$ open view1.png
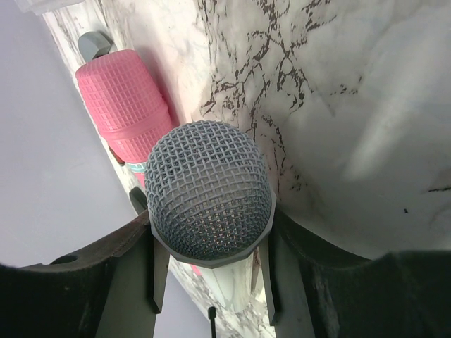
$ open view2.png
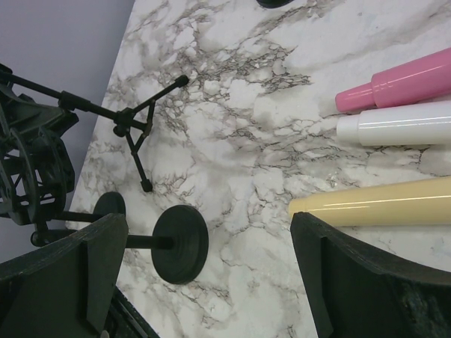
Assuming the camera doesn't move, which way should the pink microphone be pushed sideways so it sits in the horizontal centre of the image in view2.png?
left
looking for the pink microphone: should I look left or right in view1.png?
left
